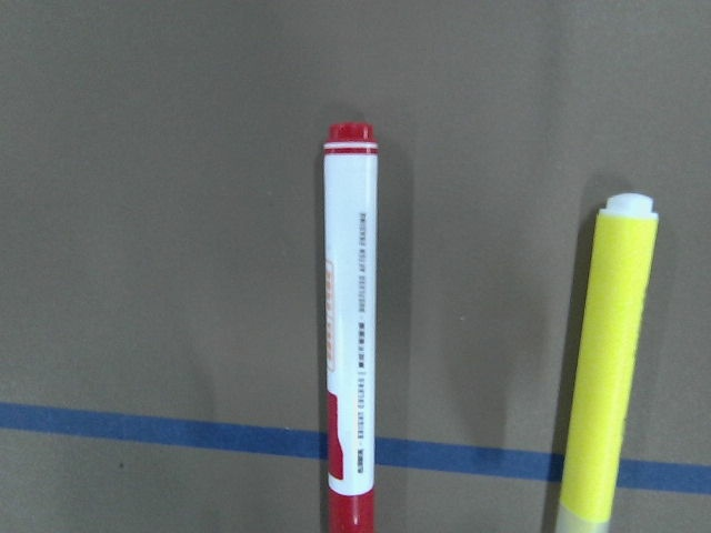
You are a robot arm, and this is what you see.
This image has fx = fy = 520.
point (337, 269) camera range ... 0.151 m.
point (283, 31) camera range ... 0.153 m.
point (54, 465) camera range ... 0.187 m.
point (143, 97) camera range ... 0.160 m.
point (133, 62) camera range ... 0.158 m.
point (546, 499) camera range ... 0.173 m.
